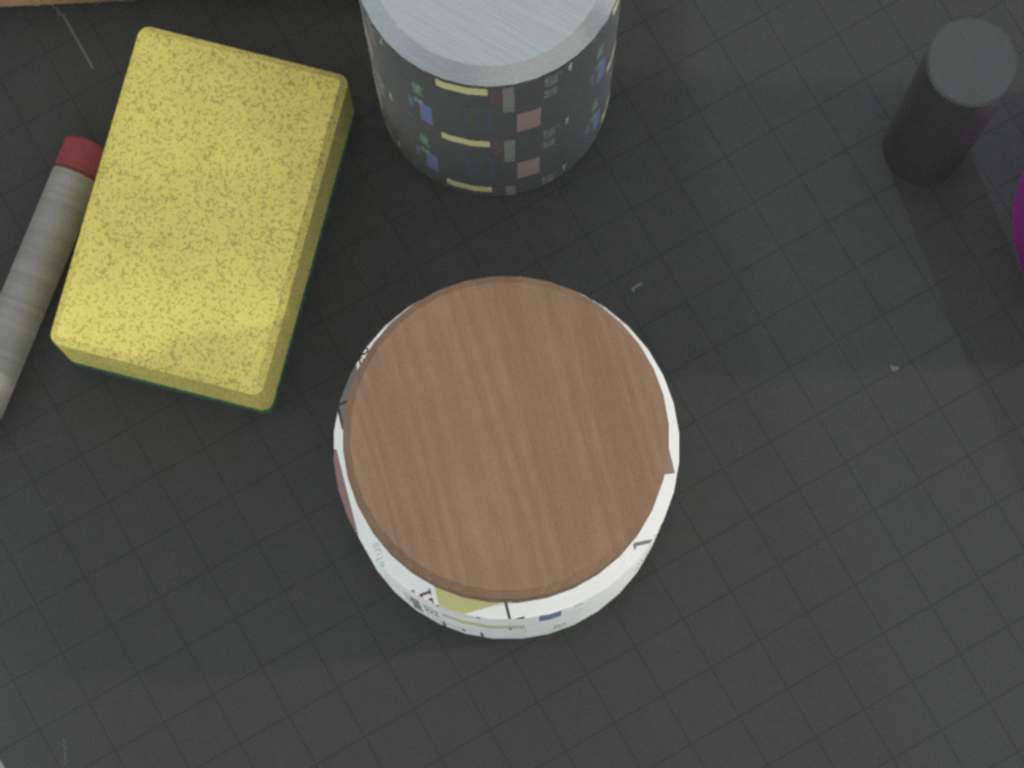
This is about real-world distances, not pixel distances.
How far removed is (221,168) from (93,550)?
11.3 centimetres

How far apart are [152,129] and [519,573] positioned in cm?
17.1

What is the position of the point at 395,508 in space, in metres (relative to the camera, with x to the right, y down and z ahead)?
(-0.028, 0.030, 0.659)

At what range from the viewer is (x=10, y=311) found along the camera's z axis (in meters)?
0.750

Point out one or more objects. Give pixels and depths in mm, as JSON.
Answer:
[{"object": "sponge", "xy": [205, 220], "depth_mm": 730}]

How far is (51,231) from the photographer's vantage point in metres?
0.754

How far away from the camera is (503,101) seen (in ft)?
2.186

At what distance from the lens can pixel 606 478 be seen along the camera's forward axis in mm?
660

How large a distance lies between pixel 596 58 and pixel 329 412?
0.141 meters

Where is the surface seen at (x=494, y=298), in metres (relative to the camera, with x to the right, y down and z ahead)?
(-0.004, -0.021, 0.668)

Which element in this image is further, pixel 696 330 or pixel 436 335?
pixel 696 330

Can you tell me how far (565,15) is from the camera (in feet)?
2.136

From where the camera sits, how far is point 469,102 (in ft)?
2.190

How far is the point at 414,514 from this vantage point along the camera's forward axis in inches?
25.95

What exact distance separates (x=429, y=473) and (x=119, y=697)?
0.454 ft

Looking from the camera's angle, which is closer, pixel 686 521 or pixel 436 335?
pixel 436 335

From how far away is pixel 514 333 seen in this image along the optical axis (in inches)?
26.24
